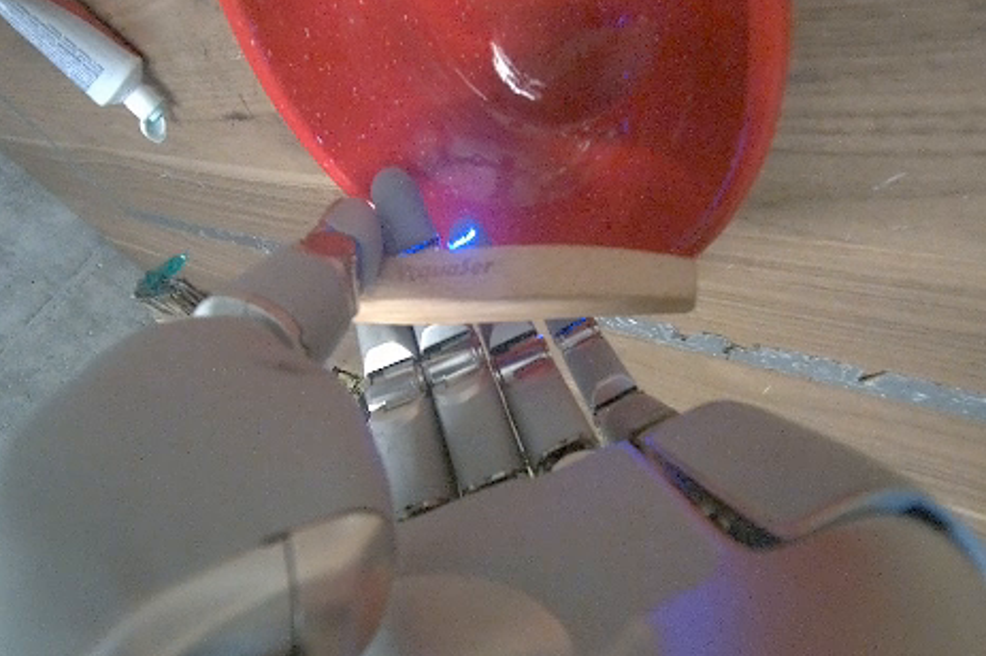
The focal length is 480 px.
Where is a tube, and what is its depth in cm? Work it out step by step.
Pixel: (81, 47)
Endpoints: (57, 64), (99, 19)
Size in the image = √((99 - 57)² + (64 - 19)²) = 62 px
Actual size ≈ 3.5 cm
Depth = focal length × actual size / size in the image = 480 × 3.5 / 62 = 27.1 cm
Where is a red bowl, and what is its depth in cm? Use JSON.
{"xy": [565, 96], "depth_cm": 17.4}
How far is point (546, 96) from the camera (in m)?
0.18
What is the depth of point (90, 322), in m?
0.77
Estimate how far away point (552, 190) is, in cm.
18.7
